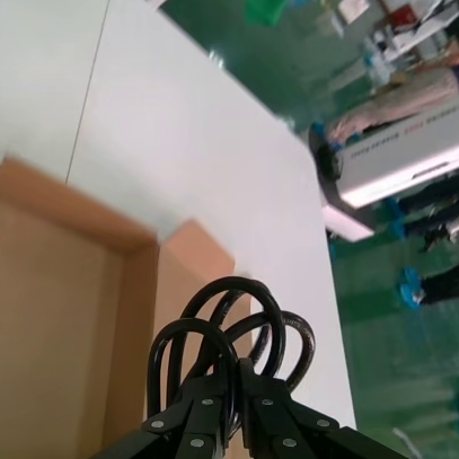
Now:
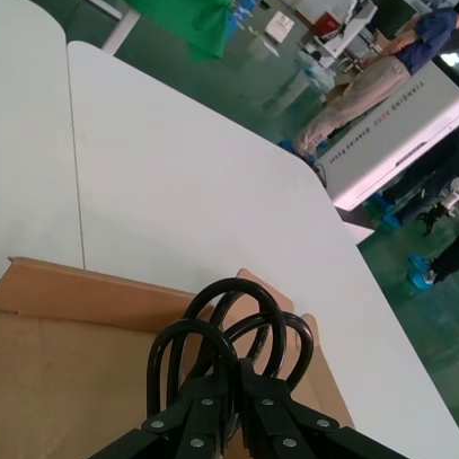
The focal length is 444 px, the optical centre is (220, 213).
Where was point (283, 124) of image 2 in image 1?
[325, 106]
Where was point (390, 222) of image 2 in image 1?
[397, 231]
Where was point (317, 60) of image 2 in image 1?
[381, 51]
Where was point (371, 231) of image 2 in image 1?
[370, 233]
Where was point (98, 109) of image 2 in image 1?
[122, 53]
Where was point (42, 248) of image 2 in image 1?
[36, 156]
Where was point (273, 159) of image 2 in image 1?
[276, 137]
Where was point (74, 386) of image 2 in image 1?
[30, 264]
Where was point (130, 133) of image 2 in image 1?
[144, 81]
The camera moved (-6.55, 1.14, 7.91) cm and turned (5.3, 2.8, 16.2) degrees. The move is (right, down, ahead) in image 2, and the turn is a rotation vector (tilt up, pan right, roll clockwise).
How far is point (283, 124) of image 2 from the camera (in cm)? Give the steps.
Same point in image 1: (325, 106)
Lens distortion: small
Corrected for the turn = (325, 106) rotated by (-5.3, -2.8, -16.2) degrees = (273, 128)
Shift in x = 273 - 283 = -10 px
Pixels from centre = 273 - 220 = 53 px
Depth = (focal length * move right - pixels from centre * move ahead) / shift = (444 * (-6.55) - 53 * 7.91) / (-10) = (-2908.2 - 419.23) / (-10) = -3327.43 / (-10) = 332.7 cm
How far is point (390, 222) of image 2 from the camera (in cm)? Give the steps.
Same point in image 1: (397, 231)
Lens distortion: small
Corrected for the turn = (397, 231) rotated by (-5.3, -2.8, -16.2) degrees = (377, 225)
Shift in x = 377 - 390 = -13 px
Pixels from centre = 377 - 220 = 157 px
Depth = (focal length * move right - pixels from centre * move ahead) / shift = (444 * (-6.55) - 157 * 7.91) / (-13) = (-2908.2 - 1241.87) / (-13) = -4150.07 / (-13) = 319.2 cm
